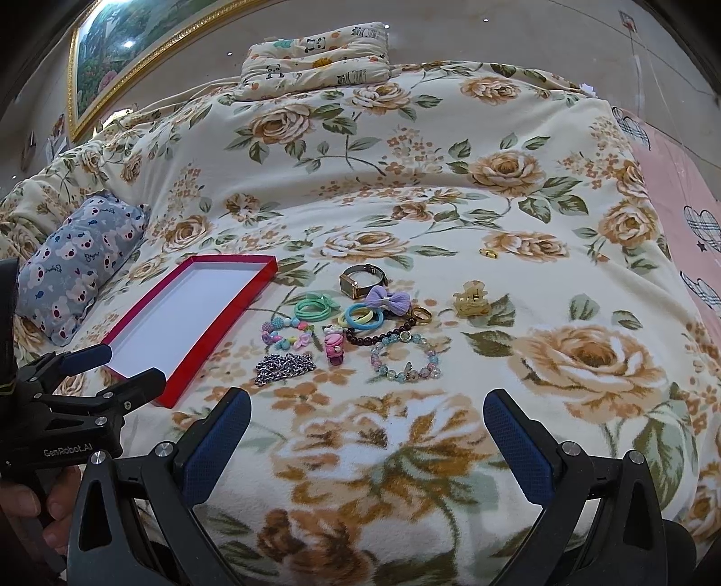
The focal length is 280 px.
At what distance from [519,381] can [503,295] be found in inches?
5.36

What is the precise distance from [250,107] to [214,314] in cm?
61.4

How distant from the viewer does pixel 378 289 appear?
31.4cm

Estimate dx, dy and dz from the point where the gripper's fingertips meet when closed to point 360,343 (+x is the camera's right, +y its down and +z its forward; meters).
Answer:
(-0.006, -0.001, 0.155)

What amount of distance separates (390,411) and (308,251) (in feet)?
1.157

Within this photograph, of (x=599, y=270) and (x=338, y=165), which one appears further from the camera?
(x=338, y=165)

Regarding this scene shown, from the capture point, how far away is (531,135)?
50.4cm

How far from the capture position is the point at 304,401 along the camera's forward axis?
0.220 m

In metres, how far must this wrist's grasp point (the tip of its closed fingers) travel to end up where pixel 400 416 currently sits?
0.086

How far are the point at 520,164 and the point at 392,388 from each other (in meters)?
0.617

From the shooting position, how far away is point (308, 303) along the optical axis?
1.109 ft

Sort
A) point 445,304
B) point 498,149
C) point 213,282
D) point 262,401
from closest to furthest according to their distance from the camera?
point 262,401, point 445,304, point 213,282, point 498,149

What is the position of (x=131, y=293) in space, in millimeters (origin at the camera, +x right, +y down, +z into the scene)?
(-576, -39, 502)

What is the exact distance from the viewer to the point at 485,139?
0.550 metres

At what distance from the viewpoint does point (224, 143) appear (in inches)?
23.28

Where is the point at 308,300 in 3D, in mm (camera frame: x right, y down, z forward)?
(-71, -11, 342)

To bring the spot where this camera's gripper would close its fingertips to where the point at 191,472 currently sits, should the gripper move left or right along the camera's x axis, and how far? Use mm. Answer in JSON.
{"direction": "left", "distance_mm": 53}

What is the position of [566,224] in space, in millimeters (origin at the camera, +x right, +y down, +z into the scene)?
(432, -183, 463)

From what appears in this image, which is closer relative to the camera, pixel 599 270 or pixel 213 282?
pixel 599 270

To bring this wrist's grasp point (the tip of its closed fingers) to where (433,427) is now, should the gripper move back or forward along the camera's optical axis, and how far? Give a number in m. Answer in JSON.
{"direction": "forward", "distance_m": 0.056}

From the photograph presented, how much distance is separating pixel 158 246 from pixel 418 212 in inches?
29.46

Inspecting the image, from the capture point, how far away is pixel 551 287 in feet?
1.000

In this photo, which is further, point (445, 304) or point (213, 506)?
point (445, 304)

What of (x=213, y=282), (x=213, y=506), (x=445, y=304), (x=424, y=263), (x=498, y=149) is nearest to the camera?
(x=213, y=506)

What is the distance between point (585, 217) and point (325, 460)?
646 mm

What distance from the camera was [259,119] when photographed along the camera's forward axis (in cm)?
57.3

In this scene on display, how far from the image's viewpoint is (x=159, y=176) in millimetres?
637
